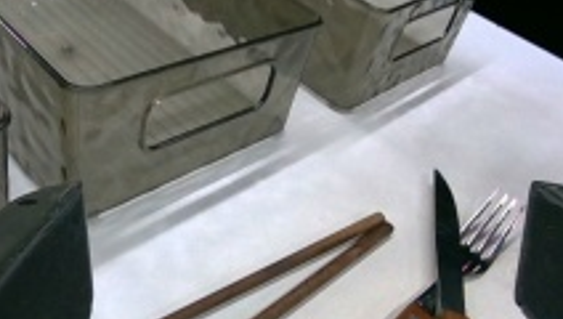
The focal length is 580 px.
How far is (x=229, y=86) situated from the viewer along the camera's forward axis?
1.250 ft

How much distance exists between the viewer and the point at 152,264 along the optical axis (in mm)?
258

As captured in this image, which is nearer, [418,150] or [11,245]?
[11,245]

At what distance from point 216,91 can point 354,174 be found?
103mm

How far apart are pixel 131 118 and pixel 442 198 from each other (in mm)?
183

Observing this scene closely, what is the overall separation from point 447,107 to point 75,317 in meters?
0.383

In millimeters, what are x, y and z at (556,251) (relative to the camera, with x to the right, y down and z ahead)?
(41, 14, 87)

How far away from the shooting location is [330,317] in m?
0.260

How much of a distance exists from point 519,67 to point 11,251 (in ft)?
1.705

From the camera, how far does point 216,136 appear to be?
302mm

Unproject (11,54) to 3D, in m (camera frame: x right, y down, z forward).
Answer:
(-0.114, -0.045, 0.241)

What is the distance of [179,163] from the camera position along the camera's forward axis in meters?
0.292

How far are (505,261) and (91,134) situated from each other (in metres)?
0.228

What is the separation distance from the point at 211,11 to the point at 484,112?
0.219 metres

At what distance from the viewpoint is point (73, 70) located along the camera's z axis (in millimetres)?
351

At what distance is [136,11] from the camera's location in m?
0.424

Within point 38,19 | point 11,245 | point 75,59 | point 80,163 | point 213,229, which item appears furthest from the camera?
point 38,19

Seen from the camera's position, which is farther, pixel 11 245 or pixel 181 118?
pixel 181 118

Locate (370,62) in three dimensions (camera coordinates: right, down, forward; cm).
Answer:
(5.6, -6.2, 37.2)

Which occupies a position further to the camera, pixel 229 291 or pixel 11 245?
pixel 229 291

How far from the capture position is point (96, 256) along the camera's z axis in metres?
0.253

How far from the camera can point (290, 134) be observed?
14.14 inches

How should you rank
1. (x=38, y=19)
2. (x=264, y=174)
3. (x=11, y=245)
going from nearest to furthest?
(x=11, y=245) → (x=264, y=174) → (x=38, y=19)
